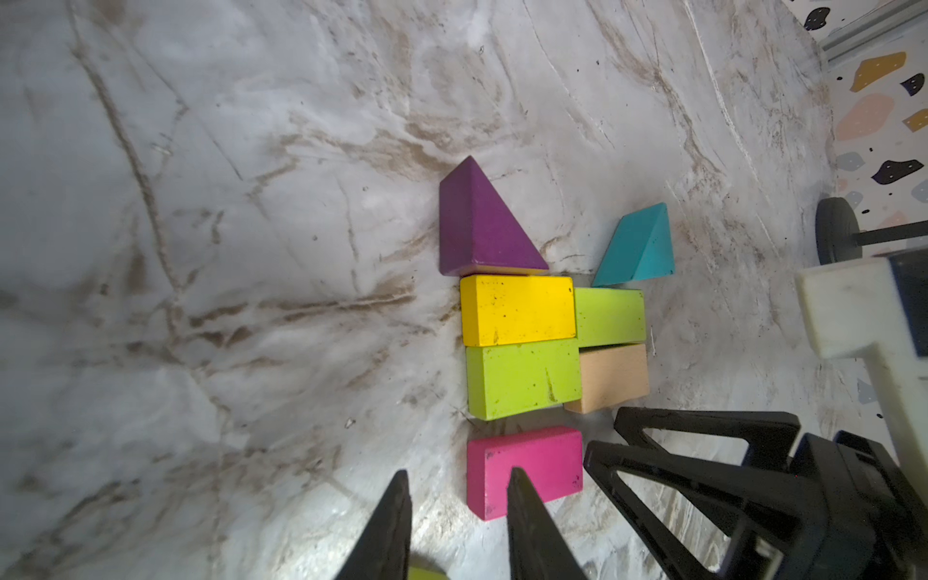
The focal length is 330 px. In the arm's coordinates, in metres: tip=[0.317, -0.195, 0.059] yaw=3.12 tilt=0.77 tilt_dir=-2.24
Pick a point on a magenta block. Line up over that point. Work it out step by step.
Magenta block: at (546, 452)
Spot straight below the gripper: (402, 443)
Gap right in the image ≈ 0.066 m
Gap up in the image ≈ -0.010 m
Image right, in the arm's axes = (cos(yaw), sin(yaw)) = (cos(3.12), sin(3.12)) = (-1.000, 0.022)
Image up, in the arm's axes = (-sin(yaw), cos(yaw)) = (-0.022, -1.000)
Move = gap right × image right + gap up × image up = 0.066 × (-1.000, 0.022) + (-0.010) × (-0.022, -1.000) = (-0.066, 0.011) m
Goal = tip + move = (0.317, -0.195) + (-0.066, 0.011) = (0.251, -0.184) m
Length of the move = √((-0.066)² + 0.011²) = 0.067 m
Lined up before moving (within 0.02 m)? 0.067 ≥ 0.02, so no
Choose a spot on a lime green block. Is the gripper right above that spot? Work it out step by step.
Lime green block: at (523, 377)
Spot straight below the gripper: (402, 443)
Gap right in the image ≈ 0.052 m
Gap up in the image ≈ 0.024 m
Image right, in the arm's axes = (cos(yaw), sin(yaw)) = (cos(3.12), sin(3.12)) = (-1.000, 0.022)
Image up, in the arm's axes = (-sin(yaw), cos(yaw)) = (-0.022, -1.000)
Move = gap right × image right + gap up × image up = 0.052 × (-1.000, 0.022) + 0.024 × (-0.022, -1.000) = (-0.053, -0.023) m
Goal = tip + move = (0.317, -0.195) + (-0.053, -0.023) = (0.264, -0.218) m
Length of the move = √((-0.053)² + (-0.023)²) = 0.058 m
Lined up (within 0.02 m)? 0.058 ≥ 0.02, so no
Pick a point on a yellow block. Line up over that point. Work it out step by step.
Yellow block: at (514, 309)
Spot straight below the gripper: (402, 443)
Gap right in the image ≈ 0.047 m
Gap up in the image ≈ 0.053 m
Image right, in the arm's axes = (cos(yaw), sin(yaw)) = (cos(3.12), sin(3.12)) = (-1.000, 0.022)
Image up, in the arm's axes = (-sin(yaw), cos(yaw)) = (-0.022, -1.000)
Move = gap right × image right + gap up × image up = 0.047 × (-1.000, 0.022) + 0.053 × (-0.022, -1.000) = (-0.048, -0.052) m
Goal = tip + move = (0.317, -0.195) + (-0.048, -0.052) = (0.269, -0.247) m
Length of the move = √((-0.048)² + (-0.052)²) = 0.071 m
Lined up before moving (within 0.02 m)? 0.071 ≥ 0.02, so no
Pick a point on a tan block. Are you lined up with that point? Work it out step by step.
Tan block: at (614, 369)
Spot straight below the gripper: (402, 443)
Gap right in the image ≈ 0.118 m
Gap up in the image ≈ 0.025 m
Image right, in the arm's axes = (cos(yaw), sin(yaw)) = (cos(3.12), sin(3.12)) = (-1.000, 0.022)
Image up, in the arm's axes = (-sin(yaw), cos(yaw)) = (-0.022, -1.000)
Move = gap right × image right + gap up × image up = 0.118 × (-1.000, 0.022) + 0.025 × (-0.022, -1.000) = (-0.119, -0.022) m
Goal = tip + move = (0.317, -0.195) + (-0.119, -0.022) = (0.198, -0.217) m
Length of the move = √((-0.119)² + (-0.022)²) = 0.121 m
Lined up (within 0.02 m)? 0.121 ≥ 0.02, so no
